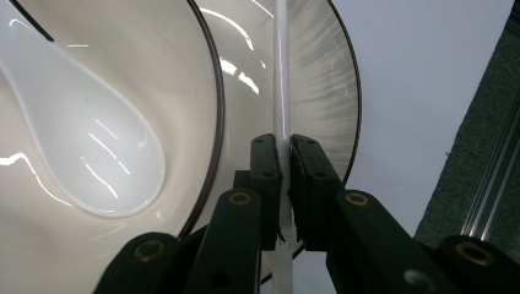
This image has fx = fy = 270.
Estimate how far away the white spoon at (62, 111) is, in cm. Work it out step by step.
Actual size ~ 3.2 cm
Edges: (34, 136), (101, 80)
Size in pixels = sqrt((101 - 34)**2 + (136 - 80)**2) = 87 px
Depth = focal length * actual size / size in pixels = 270 * 3.2 / 87 = 9.9 cm
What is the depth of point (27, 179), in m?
0.106
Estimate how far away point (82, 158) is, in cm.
10.4
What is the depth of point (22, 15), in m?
0.083
